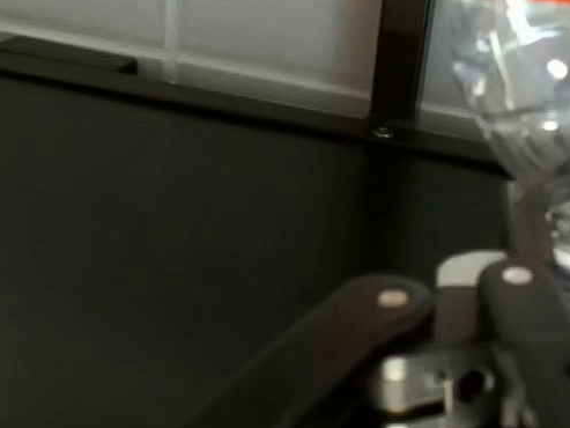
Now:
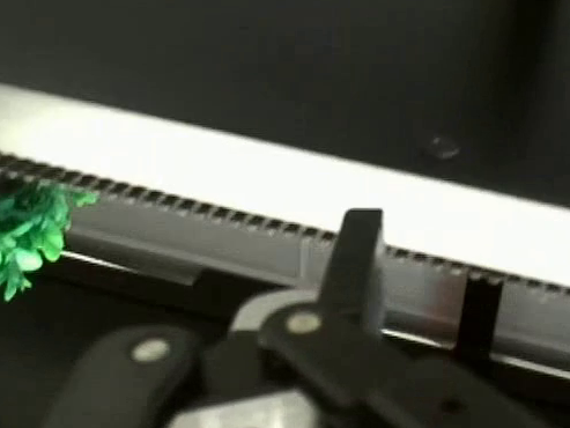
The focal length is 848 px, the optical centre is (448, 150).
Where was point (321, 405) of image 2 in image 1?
on the gripper
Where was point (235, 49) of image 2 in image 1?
out of view
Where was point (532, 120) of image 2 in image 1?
hidden
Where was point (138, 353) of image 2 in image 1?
on the gripper
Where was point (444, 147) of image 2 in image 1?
out of view
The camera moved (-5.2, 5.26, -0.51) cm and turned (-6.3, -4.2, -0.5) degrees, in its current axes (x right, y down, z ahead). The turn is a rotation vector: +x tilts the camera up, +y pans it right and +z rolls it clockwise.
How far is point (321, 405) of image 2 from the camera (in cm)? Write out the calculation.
In image 1: it moves with the camera, so can't triangulate
Depth ≈ 10.1 cm
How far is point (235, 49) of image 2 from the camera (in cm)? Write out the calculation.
In image 1: out of view, so can't triangulate
Depth ≈ 28.5 cm
